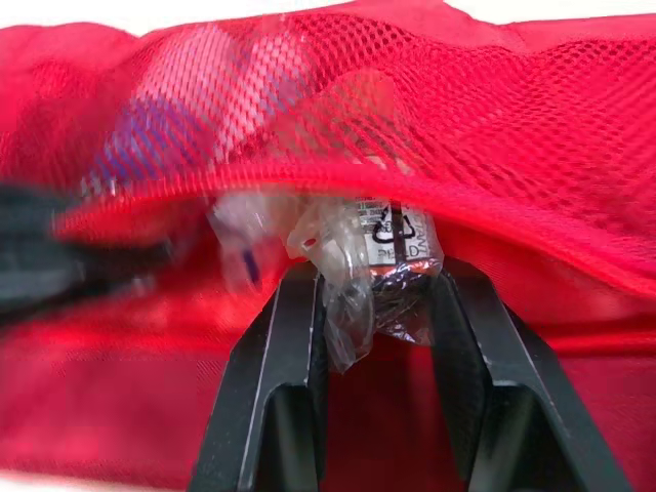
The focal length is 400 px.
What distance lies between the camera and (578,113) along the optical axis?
0.330ft

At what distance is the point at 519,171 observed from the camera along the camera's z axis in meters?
0.091

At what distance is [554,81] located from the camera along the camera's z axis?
116mm

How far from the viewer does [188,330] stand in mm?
107

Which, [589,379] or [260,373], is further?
[589,379]

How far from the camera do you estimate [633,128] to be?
9.4 centimetres

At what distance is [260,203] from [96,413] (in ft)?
0.220

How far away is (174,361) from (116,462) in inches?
1.00

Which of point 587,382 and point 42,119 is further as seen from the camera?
point 42,119

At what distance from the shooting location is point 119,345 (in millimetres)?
106

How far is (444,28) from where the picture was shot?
0.124m

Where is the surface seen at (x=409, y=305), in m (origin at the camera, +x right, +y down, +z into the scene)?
(0.016, 0.012, 0.081)

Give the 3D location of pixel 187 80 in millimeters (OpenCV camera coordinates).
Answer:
(-43, -50, 120)

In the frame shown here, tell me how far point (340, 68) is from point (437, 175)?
0.164ft

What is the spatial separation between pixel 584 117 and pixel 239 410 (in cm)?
10.4

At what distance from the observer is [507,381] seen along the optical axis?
0.059 m

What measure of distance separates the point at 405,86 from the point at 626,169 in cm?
5.6

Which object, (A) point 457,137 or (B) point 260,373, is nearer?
(B) point 260,373

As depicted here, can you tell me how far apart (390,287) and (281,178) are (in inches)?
1.19

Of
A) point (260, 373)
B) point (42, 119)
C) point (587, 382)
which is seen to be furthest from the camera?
point (42, 119)

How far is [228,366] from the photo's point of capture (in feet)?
0.204

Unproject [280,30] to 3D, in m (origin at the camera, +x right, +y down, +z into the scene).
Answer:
(-0.015, -0.065, 0.120)

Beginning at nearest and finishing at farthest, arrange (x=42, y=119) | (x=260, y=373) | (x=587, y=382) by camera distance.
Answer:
(x=260, y=373) → (x=587, y=382) → (x=42, y=119)
